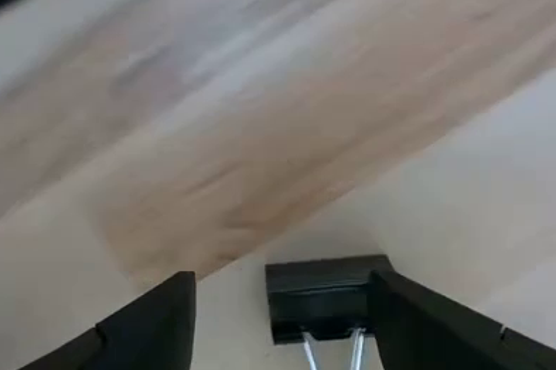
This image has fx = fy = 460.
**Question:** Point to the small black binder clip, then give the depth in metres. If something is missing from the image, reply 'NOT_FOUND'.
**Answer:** <327, 307>, 0.110 meters

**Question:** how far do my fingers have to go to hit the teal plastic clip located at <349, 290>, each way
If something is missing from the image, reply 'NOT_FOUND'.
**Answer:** NOT_FOUND

